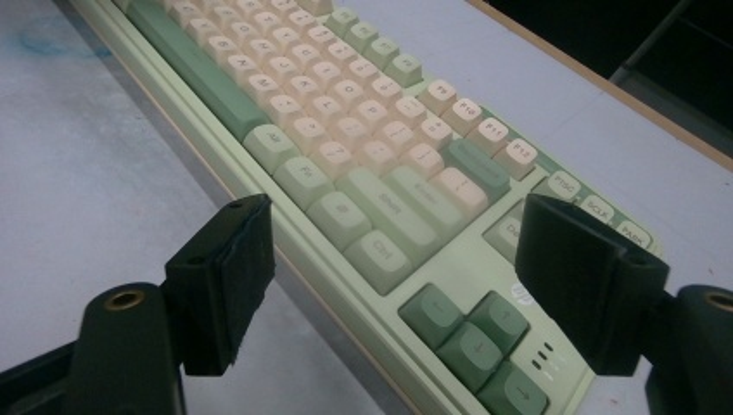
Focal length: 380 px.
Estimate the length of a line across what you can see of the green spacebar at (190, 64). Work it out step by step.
Physical size ≈ 1.6 cm
Opposite edges: (180, 74), (203, 53)
Size in the image = √((203 − 180)² + (74 − 53)²) = 31 px
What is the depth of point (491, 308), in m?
0.140
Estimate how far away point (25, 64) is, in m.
0.194
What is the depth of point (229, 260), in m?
0.071
